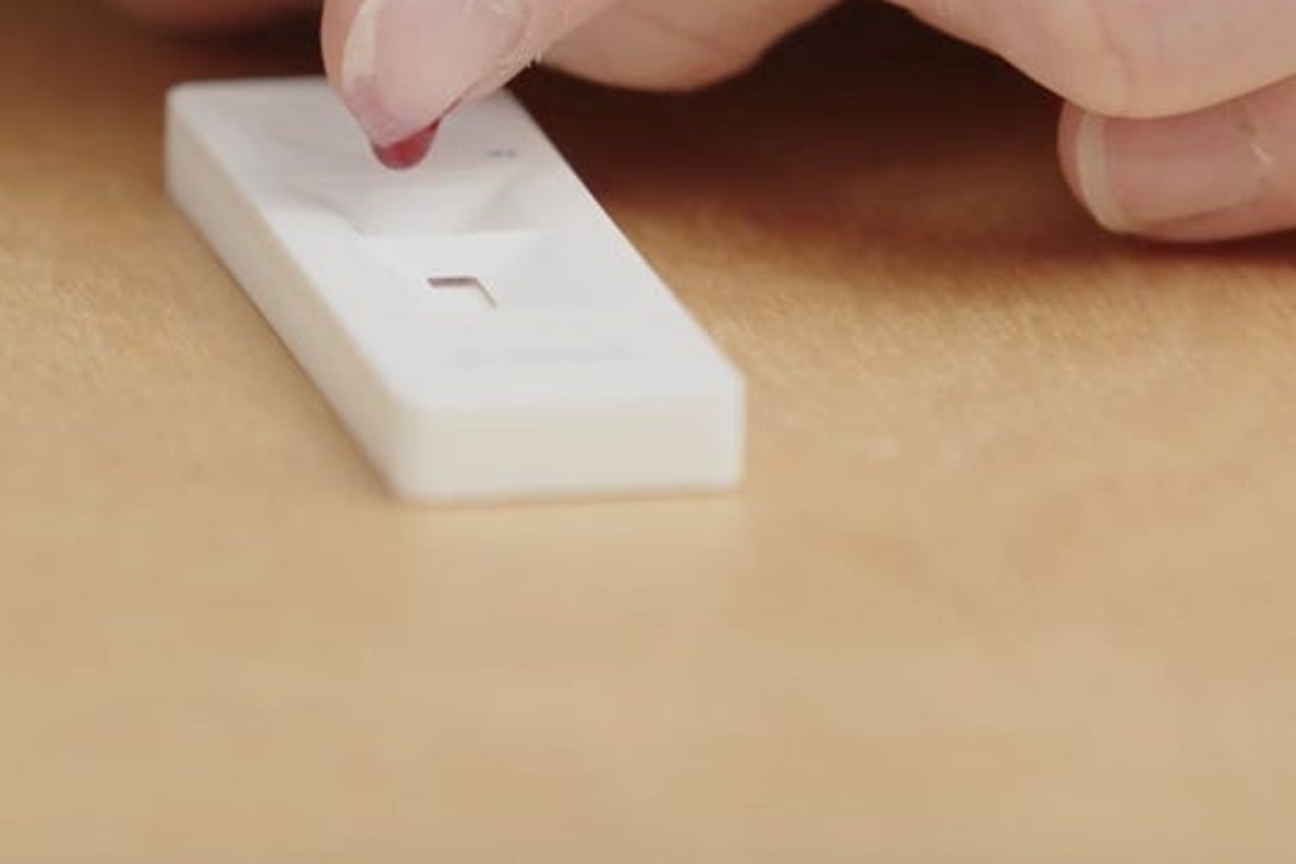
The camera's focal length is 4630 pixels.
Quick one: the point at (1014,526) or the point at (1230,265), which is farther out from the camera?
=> The point at (1230,265)
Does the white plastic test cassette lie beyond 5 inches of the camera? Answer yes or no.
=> Yes
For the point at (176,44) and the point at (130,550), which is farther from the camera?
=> The point at (176,44)
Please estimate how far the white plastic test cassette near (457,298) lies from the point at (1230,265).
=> About 2.2 inches
